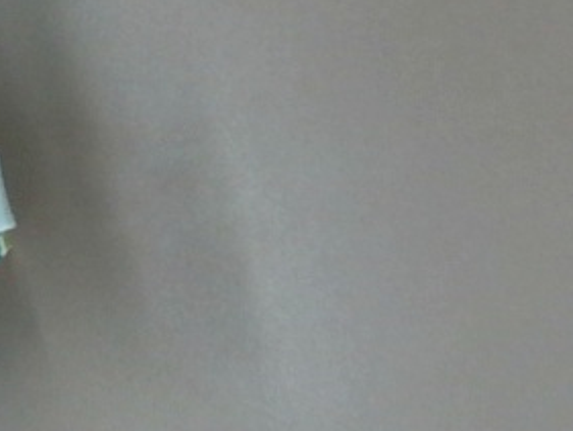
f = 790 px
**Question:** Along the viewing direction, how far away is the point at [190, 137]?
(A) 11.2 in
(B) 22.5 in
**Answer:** A

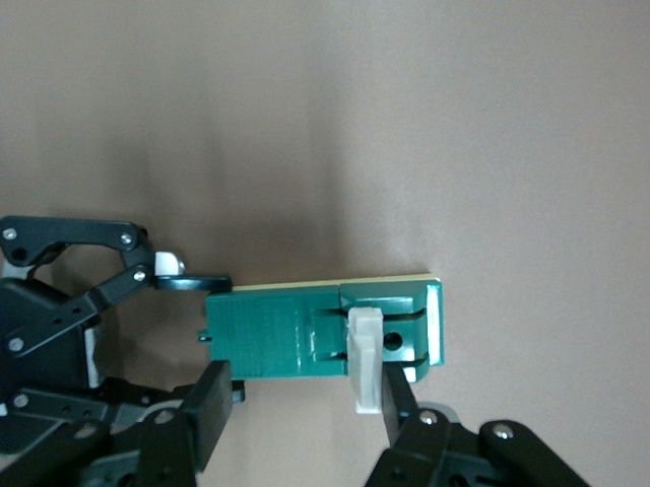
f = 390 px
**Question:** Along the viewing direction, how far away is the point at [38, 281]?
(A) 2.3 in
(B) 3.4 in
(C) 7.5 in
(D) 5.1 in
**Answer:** C

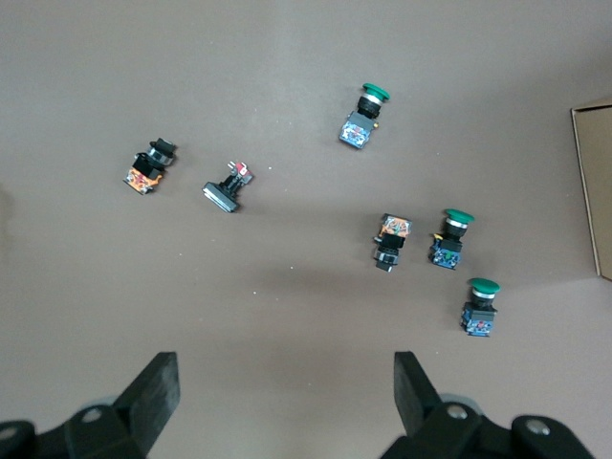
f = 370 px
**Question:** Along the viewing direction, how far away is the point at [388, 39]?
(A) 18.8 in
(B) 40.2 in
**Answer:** A

